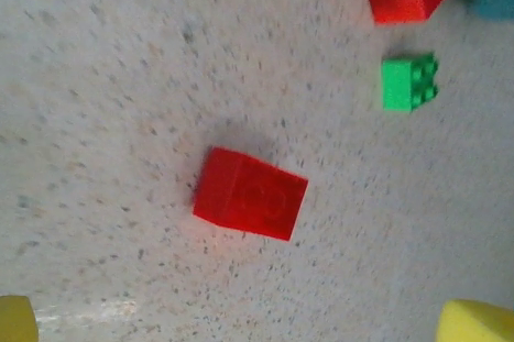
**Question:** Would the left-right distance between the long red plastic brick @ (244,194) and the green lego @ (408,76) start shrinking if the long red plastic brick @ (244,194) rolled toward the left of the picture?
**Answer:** no

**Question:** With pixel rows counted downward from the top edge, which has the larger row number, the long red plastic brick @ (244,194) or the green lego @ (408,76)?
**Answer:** the long red plastic brick

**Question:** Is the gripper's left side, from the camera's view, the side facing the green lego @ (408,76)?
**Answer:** no

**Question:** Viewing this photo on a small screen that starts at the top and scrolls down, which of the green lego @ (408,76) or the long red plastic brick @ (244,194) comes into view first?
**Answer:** the green lego

